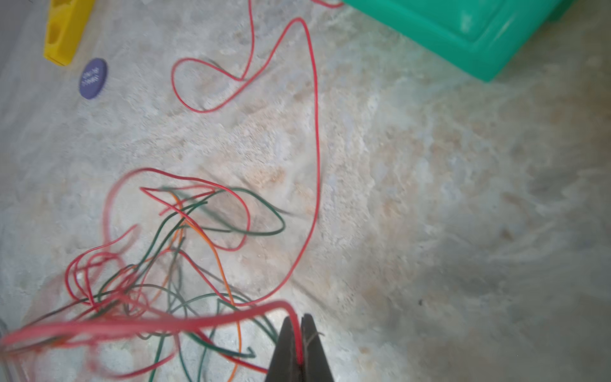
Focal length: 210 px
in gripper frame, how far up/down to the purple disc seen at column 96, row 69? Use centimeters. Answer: You'd move 10.8 centimeters up.
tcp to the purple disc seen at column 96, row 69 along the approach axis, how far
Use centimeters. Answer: Roughly 24.5 centimeters ahead of the tips.
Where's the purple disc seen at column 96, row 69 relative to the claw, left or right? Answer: Left for the purple disc seen at column 96, row 69.
